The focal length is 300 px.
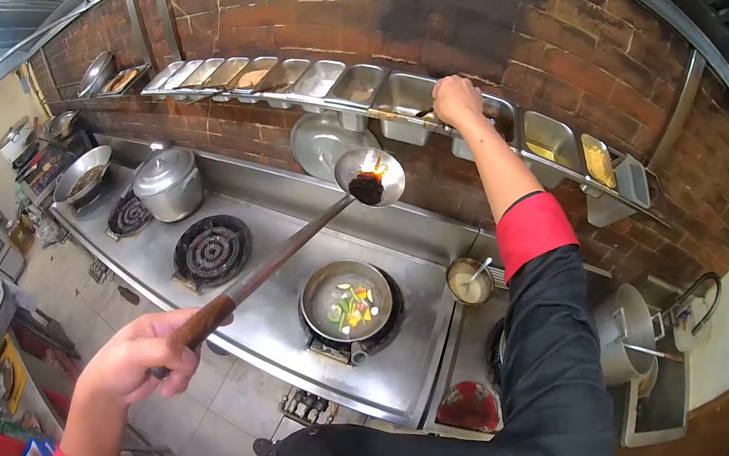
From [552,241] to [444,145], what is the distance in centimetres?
59.4

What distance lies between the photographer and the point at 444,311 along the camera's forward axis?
945 millimetres

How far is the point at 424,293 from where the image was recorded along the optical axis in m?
0.994

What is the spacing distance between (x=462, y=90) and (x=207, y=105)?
986mm

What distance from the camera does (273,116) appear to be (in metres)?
0.948

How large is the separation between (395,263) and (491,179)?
71.7 cm

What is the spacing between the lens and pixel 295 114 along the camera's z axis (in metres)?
0.929

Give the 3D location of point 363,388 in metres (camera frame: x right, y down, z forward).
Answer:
(0.005, 0.468, 0.776)

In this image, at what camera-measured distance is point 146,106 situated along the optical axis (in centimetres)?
110.6

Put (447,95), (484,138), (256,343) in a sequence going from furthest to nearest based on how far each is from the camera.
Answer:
(256,343), (447,95), (484,138)

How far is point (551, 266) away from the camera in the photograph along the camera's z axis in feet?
0.949

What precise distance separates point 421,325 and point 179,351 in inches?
32.69

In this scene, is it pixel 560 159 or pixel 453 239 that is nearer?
pixel 560 159

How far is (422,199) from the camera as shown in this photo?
37.58 inches

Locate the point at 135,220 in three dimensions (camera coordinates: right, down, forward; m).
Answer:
(-1.127, -0.040, 1.139)

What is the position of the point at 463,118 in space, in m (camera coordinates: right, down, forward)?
(0.154, -0.166, 0.413)

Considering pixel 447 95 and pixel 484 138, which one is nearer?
pixel 484 138

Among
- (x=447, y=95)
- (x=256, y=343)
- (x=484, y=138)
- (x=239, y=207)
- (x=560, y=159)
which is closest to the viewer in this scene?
(x=484, y=138)

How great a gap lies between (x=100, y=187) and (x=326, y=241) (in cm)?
147.4

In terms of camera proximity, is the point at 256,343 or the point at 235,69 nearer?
the point at 235,69

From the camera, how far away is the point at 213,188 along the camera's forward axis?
1.290m

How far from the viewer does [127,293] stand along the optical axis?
1122 mm

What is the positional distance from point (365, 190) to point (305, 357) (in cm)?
56.3
